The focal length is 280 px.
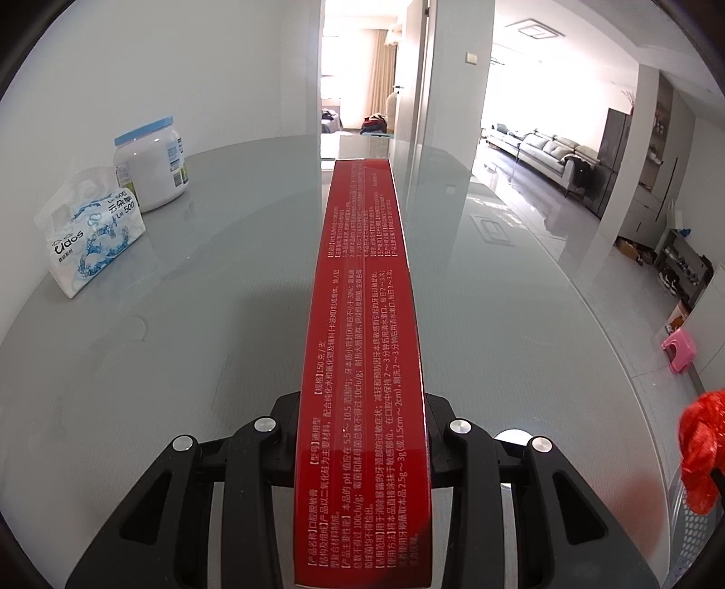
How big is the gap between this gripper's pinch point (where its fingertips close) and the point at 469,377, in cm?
9.6

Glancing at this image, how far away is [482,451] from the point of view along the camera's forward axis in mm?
62

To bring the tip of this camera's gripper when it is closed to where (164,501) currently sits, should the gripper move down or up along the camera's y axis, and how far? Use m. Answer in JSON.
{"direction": "down", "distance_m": 0.019}

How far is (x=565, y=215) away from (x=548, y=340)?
3.433 meters

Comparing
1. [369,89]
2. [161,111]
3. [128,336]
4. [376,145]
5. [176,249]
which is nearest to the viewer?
[128,336]

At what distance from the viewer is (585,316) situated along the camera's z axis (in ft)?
0.780

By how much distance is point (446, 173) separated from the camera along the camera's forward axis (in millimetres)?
548

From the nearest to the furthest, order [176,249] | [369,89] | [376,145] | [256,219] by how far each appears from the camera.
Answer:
[176,249] < [256,219] < [376,145] < [369,89]

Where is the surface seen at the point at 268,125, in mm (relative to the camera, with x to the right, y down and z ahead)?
(-632, -1200, 1516)

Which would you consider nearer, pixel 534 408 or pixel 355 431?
pixel 355 431

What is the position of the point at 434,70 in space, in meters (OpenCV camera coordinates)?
(0.502, -1.622, 1.383)

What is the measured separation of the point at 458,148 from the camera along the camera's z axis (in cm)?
181.2

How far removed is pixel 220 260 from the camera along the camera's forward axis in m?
0.273

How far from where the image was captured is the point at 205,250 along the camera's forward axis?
287 mm

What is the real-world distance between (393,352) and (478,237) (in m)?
0.309

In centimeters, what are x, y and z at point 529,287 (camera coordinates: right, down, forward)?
(18.4, -1.8, 26.7)

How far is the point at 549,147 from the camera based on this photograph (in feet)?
12.015

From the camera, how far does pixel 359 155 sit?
610 mm

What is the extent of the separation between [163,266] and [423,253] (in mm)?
303

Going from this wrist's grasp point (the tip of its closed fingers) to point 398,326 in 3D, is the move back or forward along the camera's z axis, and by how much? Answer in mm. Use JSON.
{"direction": "back", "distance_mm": 43}

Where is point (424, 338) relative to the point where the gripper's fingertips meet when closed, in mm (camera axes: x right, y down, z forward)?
(48, -7, 80)

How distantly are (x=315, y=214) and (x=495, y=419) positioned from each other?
314 mm

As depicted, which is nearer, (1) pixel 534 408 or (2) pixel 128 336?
(1) pixel 534 408

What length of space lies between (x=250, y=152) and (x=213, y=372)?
2.275 feet

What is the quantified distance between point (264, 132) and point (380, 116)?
244.8 centimetres

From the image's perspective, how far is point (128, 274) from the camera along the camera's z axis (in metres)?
0.250

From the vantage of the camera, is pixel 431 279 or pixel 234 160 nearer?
pixel 431 279
